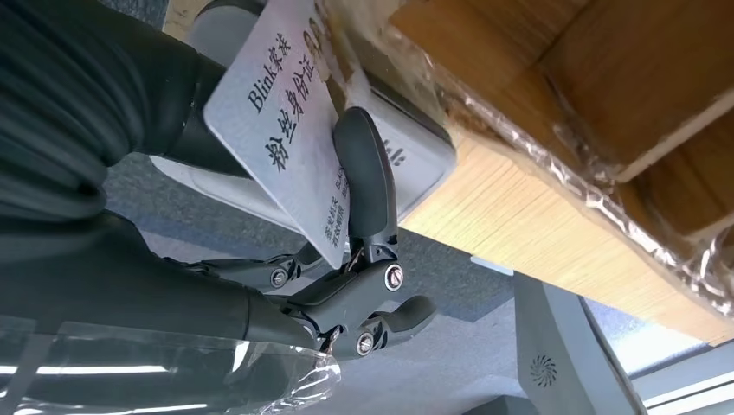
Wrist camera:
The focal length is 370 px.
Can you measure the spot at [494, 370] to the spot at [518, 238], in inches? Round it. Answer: 100
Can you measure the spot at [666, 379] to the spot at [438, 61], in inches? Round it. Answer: 141
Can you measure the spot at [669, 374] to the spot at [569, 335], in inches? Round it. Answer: 92
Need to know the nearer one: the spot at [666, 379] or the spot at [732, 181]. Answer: spot at [732, 181]
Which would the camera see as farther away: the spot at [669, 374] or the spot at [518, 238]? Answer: spot at [669, 374]
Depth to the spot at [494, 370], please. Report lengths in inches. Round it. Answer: 97
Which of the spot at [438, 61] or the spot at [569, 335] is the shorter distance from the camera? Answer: spot at [438, 61]
